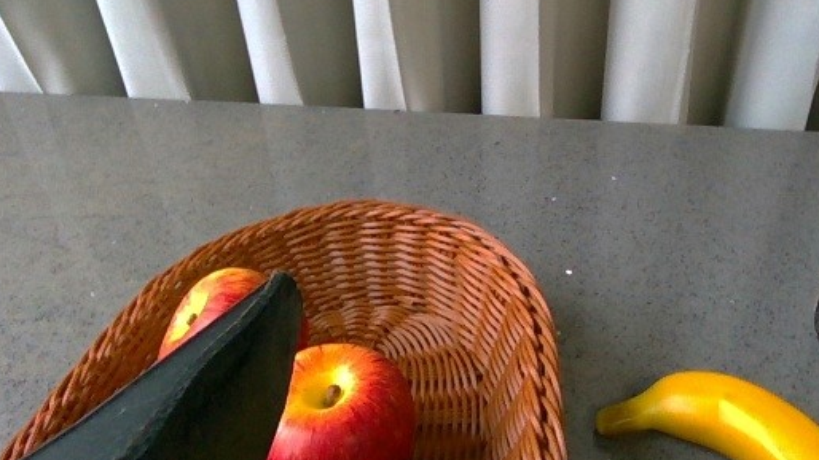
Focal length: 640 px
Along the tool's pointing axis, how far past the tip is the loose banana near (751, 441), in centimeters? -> 12.6
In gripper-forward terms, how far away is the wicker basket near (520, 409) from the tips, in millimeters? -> 127
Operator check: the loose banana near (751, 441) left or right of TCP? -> right
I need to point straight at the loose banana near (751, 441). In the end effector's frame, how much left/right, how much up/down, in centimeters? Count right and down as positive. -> (12.0, 21.0)
